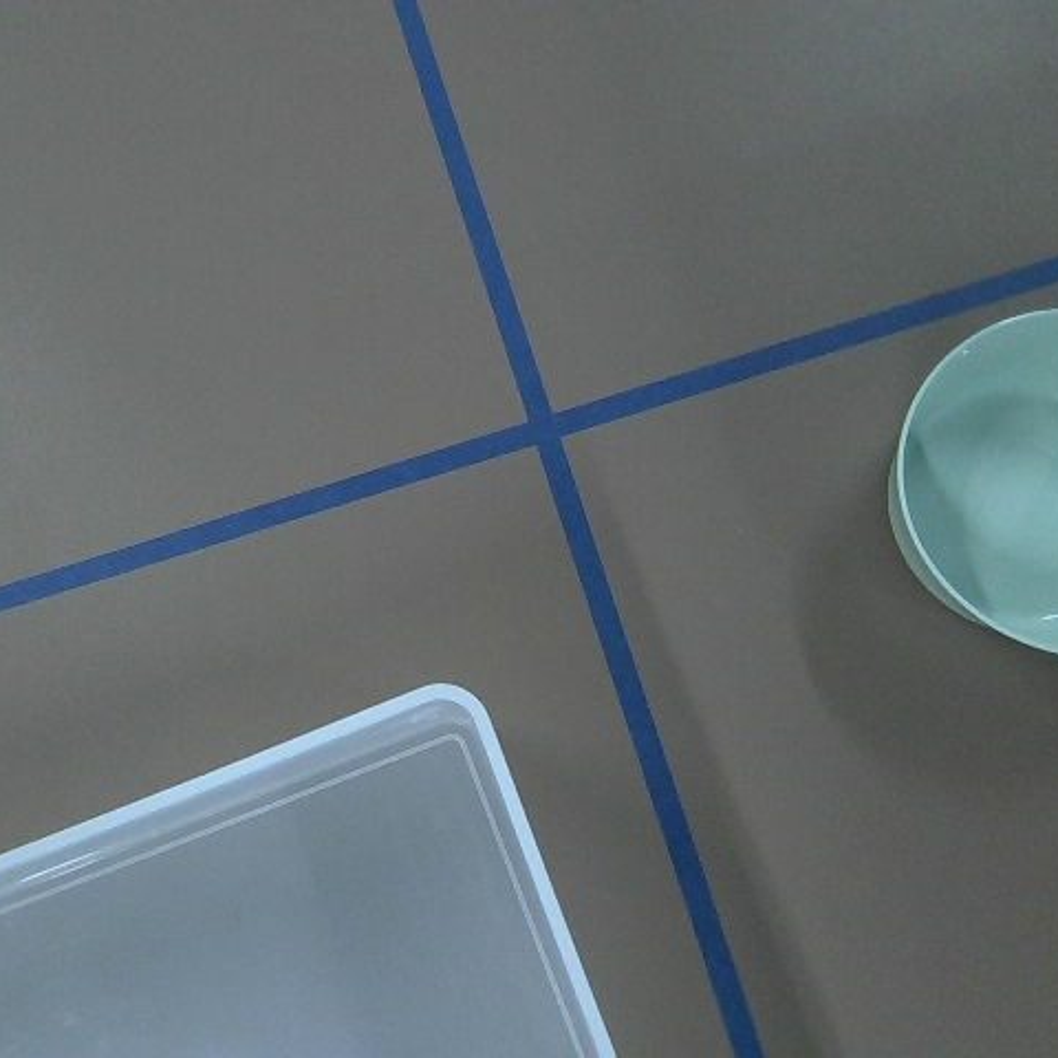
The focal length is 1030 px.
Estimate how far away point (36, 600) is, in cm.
40.9
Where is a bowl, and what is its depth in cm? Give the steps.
Location: (1006, 468)
Edges: (1005, 320), (1005, 633)
Span in the image = 633 - 320 = 313 px
Actual span: about 11.2 cm
Depth = focal length * actual span / span in the image = 1030 * 11.2 / 313 = 36.9 cm
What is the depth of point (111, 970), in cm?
38.3
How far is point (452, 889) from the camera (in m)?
0.376
